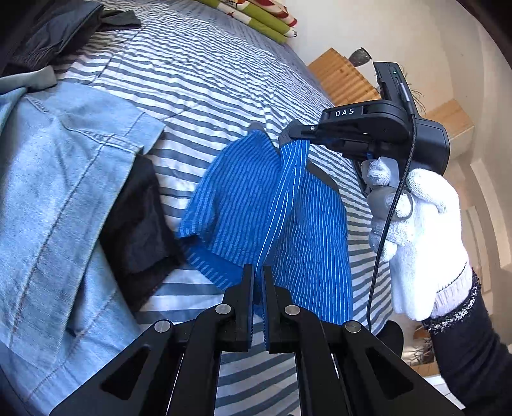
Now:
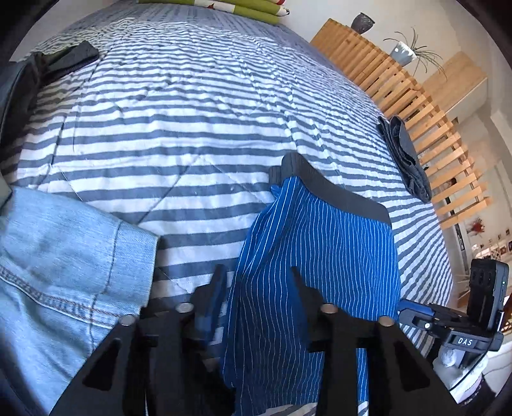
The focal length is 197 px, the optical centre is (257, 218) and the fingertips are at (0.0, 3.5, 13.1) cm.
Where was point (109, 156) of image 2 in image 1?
[140, 85]
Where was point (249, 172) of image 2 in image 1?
[228, 124]
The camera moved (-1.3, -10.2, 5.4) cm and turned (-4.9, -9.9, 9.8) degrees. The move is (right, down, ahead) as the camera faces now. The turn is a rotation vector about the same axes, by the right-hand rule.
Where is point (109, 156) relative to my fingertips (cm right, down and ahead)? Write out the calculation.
In image 1: (140, 85)
Lens distortion: too large to triangulate
Depth ≈ 13.0 cm
Right of the camera ≈ -12.9 cm
Down from the camera ≈ -5.4 cm
From the fingertips = (right, down, depth) - fingertips = (-12.9, -5.4, 13.0) - (0.0, 3.5, 13.1) = (-12.9, -8.9, -0.1) cm
Between the fingers? no
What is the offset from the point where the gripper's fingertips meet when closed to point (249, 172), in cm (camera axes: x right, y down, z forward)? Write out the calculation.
In image 1: (228, 124)
Lens distortion: too large to triangulate
Depth ≈ 18.8 cm
Right of the camera = (x - centre x) × depth / focal length = (249 - 257) × 18.8 / 197 = -0.8 cm
Down from the camera = (y - centre y) × depth / focal length = (172 - 218) × 18.8 / 197 = -4.4 cm
From the fingertips = (right, down, depth) - fingertips = (-0.8, -4.4, 18.8) - (0.0, 3.5, 13.1) = (-0.8, -7.9, 5.7) cm
Between the fingers? no
